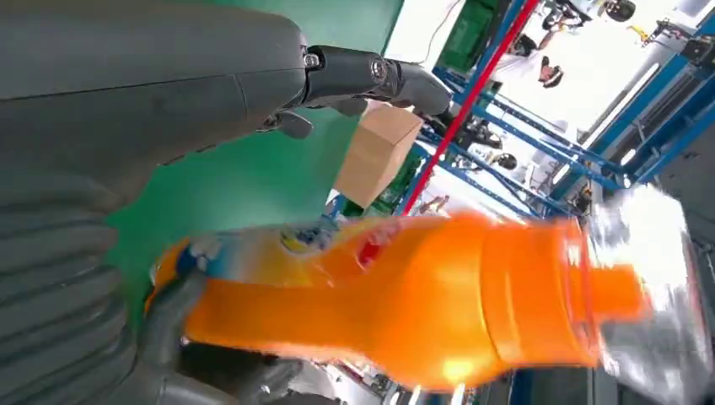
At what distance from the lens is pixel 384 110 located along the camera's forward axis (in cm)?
92.7

